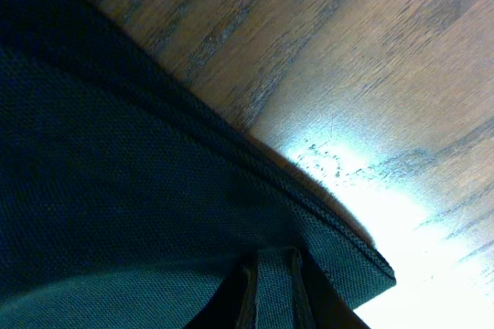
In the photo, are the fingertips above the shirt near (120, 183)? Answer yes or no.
no

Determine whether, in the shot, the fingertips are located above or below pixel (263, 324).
above

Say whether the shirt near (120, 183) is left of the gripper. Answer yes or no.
yes

